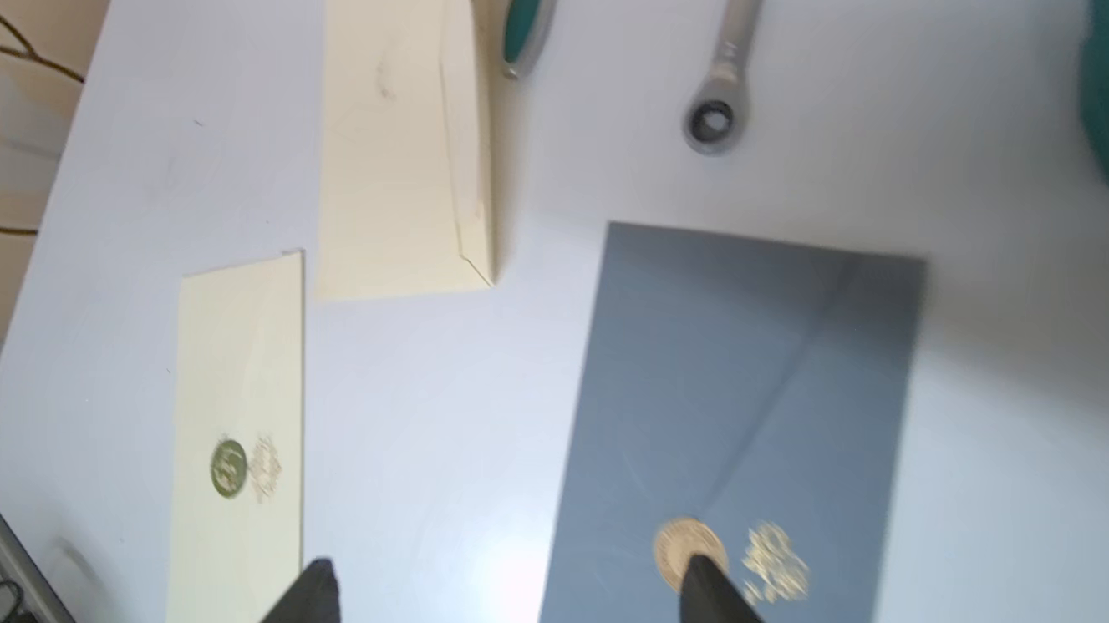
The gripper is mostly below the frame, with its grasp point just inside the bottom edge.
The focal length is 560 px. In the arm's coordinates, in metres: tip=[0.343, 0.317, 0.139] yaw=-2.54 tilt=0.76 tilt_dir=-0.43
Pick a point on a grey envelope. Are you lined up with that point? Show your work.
Grey envelope: at (743, 390)
Spot straight below the gripper: (663, 475)
Offset right in the picture ≈ 0.030 m
Offset up in the picture ≈ 0.030 m
Picture right, in the arm's axes = (cos(yaw), sin(yaw)) = (cos(-2.54), sin(-2.54)) = (-0.824, -0.566)
Picture up, in the arm's axes = (-sin(yaw), cos(yaw)) = (0.566, -0.824)
Move = offset right × picture right + offset up × picture up = 0.030 × (-0.824, -0.566) + 0.030 × (0.566, -0.824) = (-0.008, -0.042) m
Goal = tip + move = (0.343, 0.317) + (-0.008, -0.042) = (0.335, 0.275) m
Distance to move = √((-0.008)² + (-0.042)²) = 0.043 m
Lined up (within 0.02 m)? 0.043 ≥ 0.02, so no
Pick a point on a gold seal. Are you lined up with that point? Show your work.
Gold seal: at (676, 532)
Spot straight below the gripper: (663, 475)
Offset right in the picture ≈ 0.004 m
Offset up in the picture ≈ -0.019 m
Picture right, in the arm's axes = (cos(yaw), sin(yaw)) = (cos(-2.54), sin(-2.54)) = (-0.824, -0.566)
Picture up, in the arm's axes = (-sin(yaw), cos(yaw)) = (0.566, -0.824)
Move = offset right × picture right + offset up × picture up = 0.004 × (-0.824, -0.566) + (-0.019) × (0.566, -0.824) = (-0.014, 0.013) m
Goal = tip + move = (0.343, 0.317) + (-0.014, 0.013) = (0.329, 0.330) m
Distance to move = √((-0.014)² + 0.013²) = 0.019 m
Lined up (within 0.02 m)? 0.019 < 0.02, so yes
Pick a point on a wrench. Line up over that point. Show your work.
Wrench: at (715, 119)
Spot straight below the gripper: (663, 475)
Offset right in the picture ≈ 0.026 m
Offset up in the picture ≈ 0.128 m
Picture right, in the arm's axes = (cos(yaw), sin(yaw)) = (cos(-2.54), sin(-2.54)) = (-0.824, -0.566)
Picture up, in the arm's axes = (-sin(yaw), cos(yaw)) = (0.566, -0.824)
Move = offset right × picture right + offset up × picture up = 0.026 × (-0.824, -0.566) + 0.128 × (0.566, -0.824) = (0.051, -0.120) m
Goal = tip + move = (0.343, 0.317) + (0.051, -0.120) = (0.394, 0.197) m
Distance to move = √(0.051² + (-0.120)²) = 0.130 m
Lined up already (within 0.02 m)? 0.130 ≥ 0.02, so no
